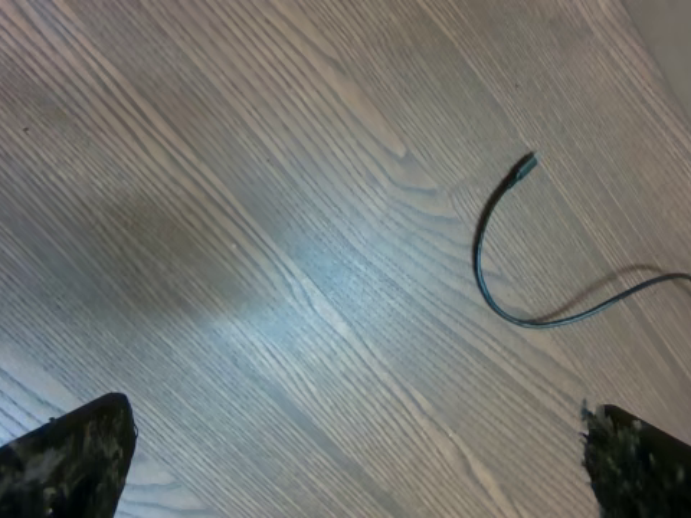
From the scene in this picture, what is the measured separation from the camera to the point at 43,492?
73mm

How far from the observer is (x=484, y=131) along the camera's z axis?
0.38 meters

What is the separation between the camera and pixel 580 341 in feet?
1.37

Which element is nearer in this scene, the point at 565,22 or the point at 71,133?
the point at 71,133

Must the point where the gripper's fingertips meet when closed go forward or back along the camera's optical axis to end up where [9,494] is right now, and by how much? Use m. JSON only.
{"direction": "back", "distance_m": 0.029}

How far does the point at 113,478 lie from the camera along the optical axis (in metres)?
0.09

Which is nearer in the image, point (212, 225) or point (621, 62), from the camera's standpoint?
point (212, 225)

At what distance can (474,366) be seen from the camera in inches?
15.24

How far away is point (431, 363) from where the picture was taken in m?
0.38

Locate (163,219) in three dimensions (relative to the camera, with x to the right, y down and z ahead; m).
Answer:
(-0.120, -0.026, 0.315)

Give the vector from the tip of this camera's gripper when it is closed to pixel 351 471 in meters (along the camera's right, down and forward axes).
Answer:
(0.002, 0.131, 0.266)

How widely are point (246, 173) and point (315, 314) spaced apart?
4.42 inches

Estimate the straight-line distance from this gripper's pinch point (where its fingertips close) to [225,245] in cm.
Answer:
25.1

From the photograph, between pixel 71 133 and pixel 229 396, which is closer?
pixel 71 133

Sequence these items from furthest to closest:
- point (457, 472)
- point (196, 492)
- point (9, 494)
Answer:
point (457, 472)
point (196, 492)
point (9, 494)

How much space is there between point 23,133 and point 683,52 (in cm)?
52.2

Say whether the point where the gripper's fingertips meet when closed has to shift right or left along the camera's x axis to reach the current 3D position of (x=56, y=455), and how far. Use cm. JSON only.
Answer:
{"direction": "left", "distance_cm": 4.9}

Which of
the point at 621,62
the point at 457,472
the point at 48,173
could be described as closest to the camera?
the point at 48,173

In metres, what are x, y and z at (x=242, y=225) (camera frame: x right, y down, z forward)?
(-0.071, -0.024, 0.330)

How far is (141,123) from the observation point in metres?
0.31

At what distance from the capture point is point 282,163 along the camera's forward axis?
0.34 m

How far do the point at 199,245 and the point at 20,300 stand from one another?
110mm

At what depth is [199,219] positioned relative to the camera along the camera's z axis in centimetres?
32.2

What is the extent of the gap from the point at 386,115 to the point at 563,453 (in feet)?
1.12

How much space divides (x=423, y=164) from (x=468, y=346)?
15.3 centimetres

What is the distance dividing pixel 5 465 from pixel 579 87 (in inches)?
18.07

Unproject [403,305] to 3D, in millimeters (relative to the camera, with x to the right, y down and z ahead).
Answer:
(46, 37, 366)
